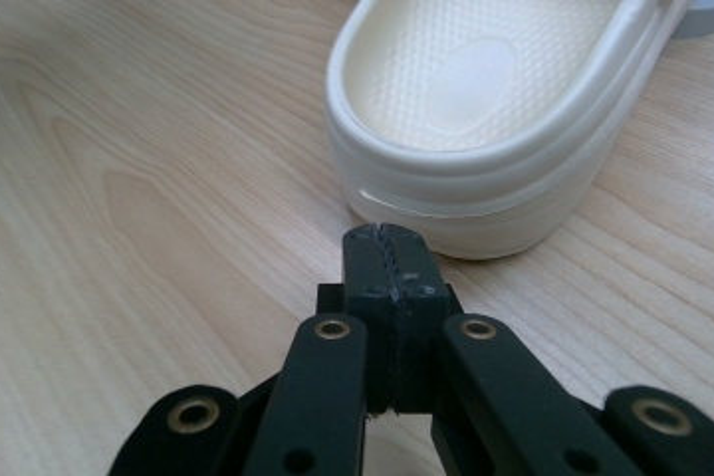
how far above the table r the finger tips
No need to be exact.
The tips are 3 cm up.

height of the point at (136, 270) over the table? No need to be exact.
Its height is 0 cm.

